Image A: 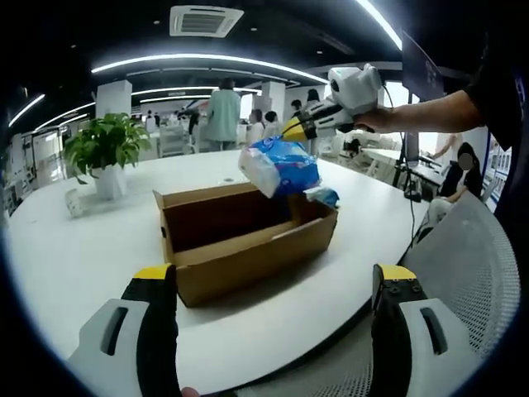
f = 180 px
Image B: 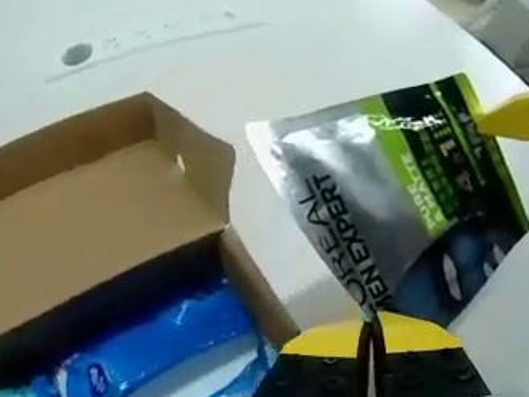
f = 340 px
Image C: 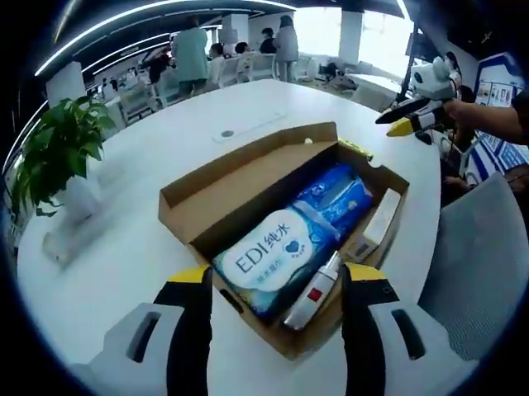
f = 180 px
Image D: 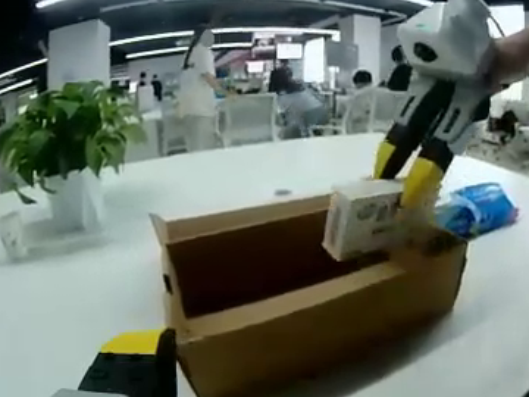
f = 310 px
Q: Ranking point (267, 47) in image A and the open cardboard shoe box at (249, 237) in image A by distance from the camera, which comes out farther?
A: Point (267, 47) in image A
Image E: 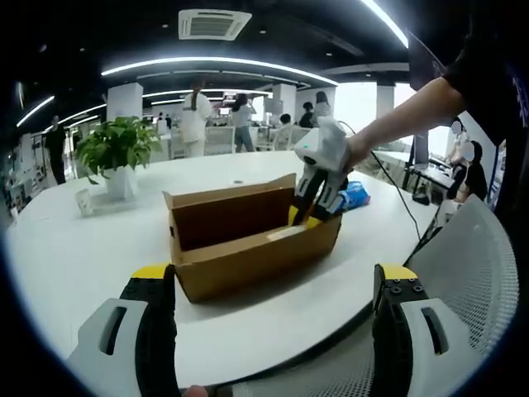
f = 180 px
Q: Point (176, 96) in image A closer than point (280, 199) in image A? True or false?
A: False
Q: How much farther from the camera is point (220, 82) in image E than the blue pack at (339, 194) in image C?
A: 519.2cm
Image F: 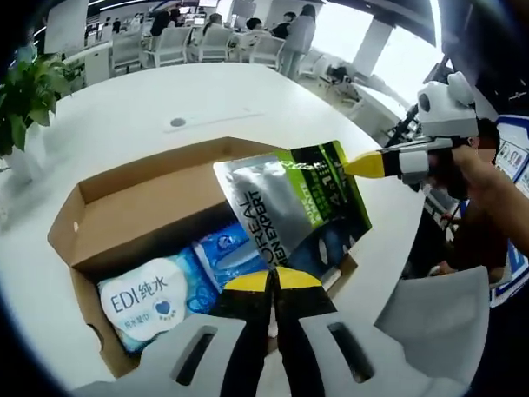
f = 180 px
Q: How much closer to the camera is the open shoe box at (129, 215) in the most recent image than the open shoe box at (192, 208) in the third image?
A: 4.4cm
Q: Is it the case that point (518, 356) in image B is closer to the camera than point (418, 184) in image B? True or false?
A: False
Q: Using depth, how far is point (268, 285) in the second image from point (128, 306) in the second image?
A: 8.0cm
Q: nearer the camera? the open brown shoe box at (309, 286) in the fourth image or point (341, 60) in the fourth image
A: The open brown shoe box at (309, 286) in the fourth image
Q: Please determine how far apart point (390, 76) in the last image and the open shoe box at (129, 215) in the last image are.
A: 509.7cm
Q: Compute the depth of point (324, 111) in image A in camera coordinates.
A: 27.9cm
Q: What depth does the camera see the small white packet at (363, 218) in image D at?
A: 24.8cm
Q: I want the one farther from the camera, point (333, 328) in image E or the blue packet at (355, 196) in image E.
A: The blue packet at (355, 196) in image E
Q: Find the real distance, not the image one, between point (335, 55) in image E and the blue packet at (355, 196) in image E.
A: 483.8cm
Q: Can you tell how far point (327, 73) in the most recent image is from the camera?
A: 342.5cm
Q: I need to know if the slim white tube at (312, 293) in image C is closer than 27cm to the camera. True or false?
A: True
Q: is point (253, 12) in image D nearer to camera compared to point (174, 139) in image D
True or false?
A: False
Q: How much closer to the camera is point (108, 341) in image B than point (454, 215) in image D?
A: 25.2cm
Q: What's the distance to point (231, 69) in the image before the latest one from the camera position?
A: 453.8cm
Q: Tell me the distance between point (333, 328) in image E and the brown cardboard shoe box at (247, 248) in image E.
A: 17.2cm
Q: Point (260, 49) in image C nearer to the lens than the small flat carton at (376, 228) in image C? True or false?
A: False
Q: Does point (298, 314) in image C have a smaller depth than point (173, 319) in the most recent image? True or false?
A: False
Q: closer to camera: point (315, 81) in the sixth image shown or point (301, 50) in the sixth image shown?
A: Point (301, 50) in the sixth image shown
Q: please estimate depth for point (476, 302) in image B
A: 25.0cm
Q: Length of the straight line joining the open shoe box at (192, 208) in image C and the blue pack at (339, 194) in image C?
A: 22.0cm
